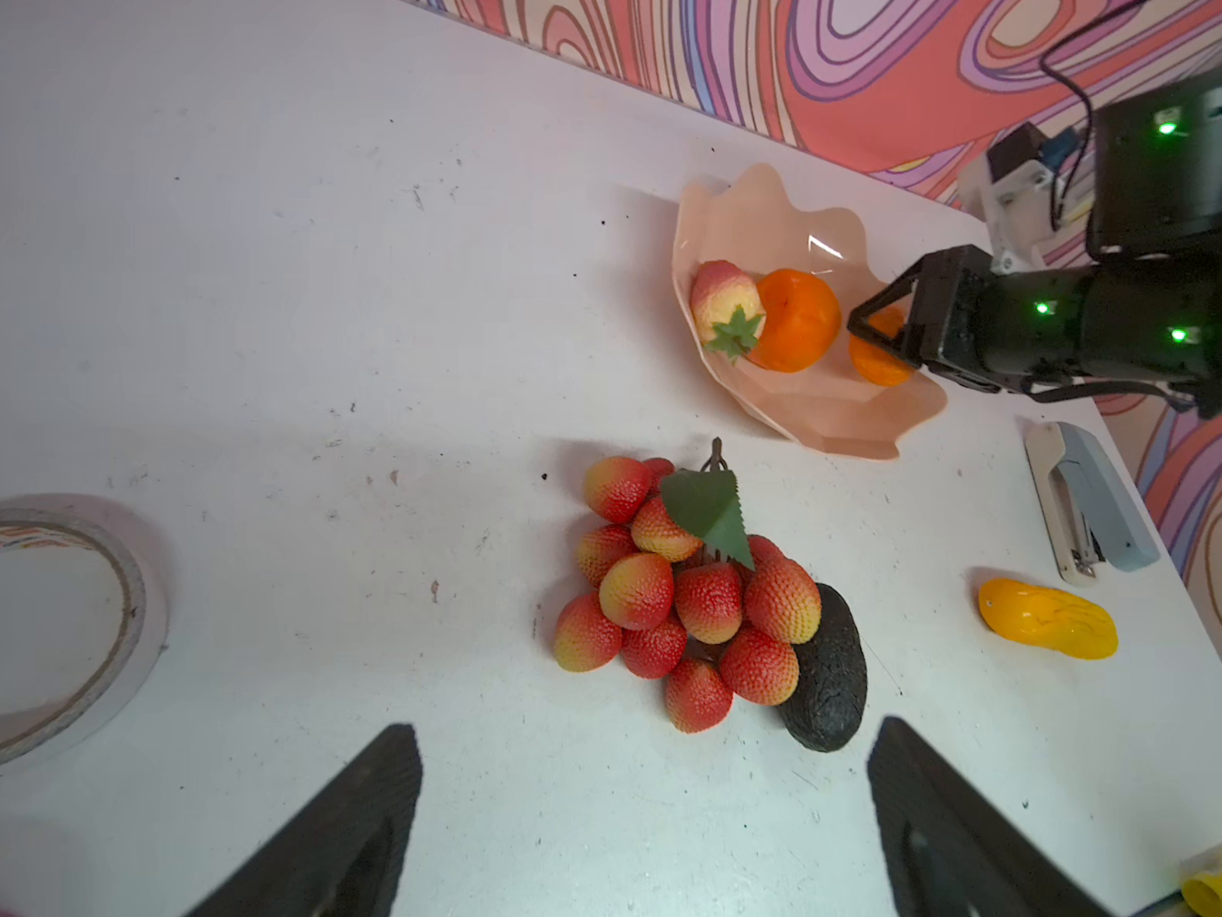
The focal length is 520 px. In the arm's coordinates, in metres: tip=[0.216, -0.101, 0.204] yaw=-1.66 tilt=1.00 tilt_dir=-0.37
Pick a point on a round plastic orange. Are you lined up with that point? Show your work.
Round plastic orange: at (801, 306)
Going straight down, the gripper lands at: (468, 755)
Gap right in the image ≈ 0.188 m
Gap up in the image ≈ 0.270 m
Image right, in the arm's axes = (cos(yaw), sin(yaw)) = (cos(-1.66), sin(-1.66)) = (-0.089, -0.996)
Image up, in the arm's axes = (-sin(yaw), cos(yaw)) = (0.996, -0.089)
Move = gap right * image right + gap up * image up = 0.188 * (-0.089, -0.996) + 0.270 * (0.996, -0.089) = (0.252, -0.211) m
Goal = tip + move = (0.216, -0.101) + (0.252, -0.211) = (0.468, -0.312) m
Distance to move = sqrt(0.252^2 + (-0.211)^2) = 0.329 m
Lined up (within 0.02 m)? 0.329 >= 0.02, so no
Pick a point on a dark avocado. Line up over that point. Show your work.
Dark avocado: at (822, 711)
Going straight down, the gripper lands at: (468, 755)
Gap right in the image ≈ 0.181 m
Gap up in the image ≈ 0.018 m
Image right, in the arm's axes = (cos(yaw), sin(yaw)) = (cos(-1.66), sin(-1.66)) = (-0.089, -0.996)
Image up, in the arm's axes = (-sin(yaw), cos(yaw)) = (0.996, -0.089)
Move = gap right * image right + gap up * image up = 0.181 * (-0.089, -0.996) + 0.018 * (0.996, -0.089) = (0.002, -0.182) m
Goal = tip + move = (0.216, -0.101) + (0.002, -0.182) = (0.218, -0.283) m
Distance to move = sqrt(0.002^2 + (-0.182)^2) = 0.182 m
Lined up before the move (within 0.02 m)? 0.182 >= 0.02, so no
